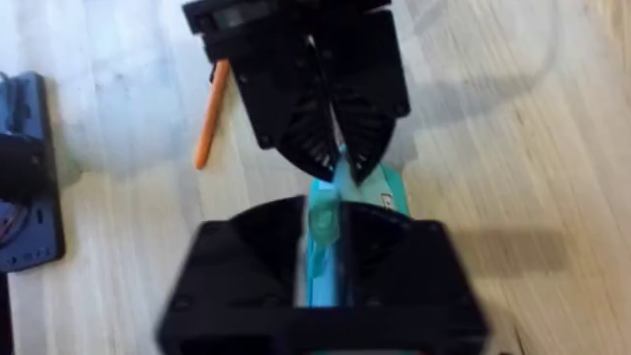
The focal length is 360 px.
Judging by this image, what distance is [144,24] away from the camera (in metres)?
0.375

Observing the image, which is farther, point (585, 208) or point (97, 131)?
point (97, 131)

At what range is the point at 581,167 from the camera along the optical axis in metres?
0.276

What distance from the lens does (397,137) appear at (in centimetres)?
30.7

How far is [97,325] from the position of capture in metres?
0.342

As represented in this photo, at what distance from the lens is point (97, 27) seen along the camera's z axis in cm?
38.7

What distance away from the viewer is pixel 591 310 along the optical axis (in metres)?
0.262

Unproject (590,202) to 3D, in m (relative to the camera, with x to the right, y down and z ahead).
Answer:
(0.208, 0.019, 0.271)

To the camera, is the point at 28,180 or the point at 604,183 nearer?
the point at 604,183

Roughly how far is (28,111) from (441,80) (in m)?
0.411

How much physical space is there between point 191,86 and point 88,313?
0.236 metres

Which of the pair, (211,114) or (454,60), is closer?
(454,60)

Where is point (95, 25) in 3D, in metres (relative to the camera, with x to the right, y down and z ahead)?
(-0.235, -0.163, 0.388)

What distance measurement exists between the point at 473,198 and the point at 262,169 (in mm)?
181

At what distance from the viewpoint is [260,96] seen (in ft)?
0.593

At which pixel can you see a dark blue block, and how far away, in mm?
[22,187], 355 mm

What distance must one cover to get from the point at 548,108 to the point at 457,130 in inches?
2.81

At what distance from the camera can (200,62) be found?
1.166ft
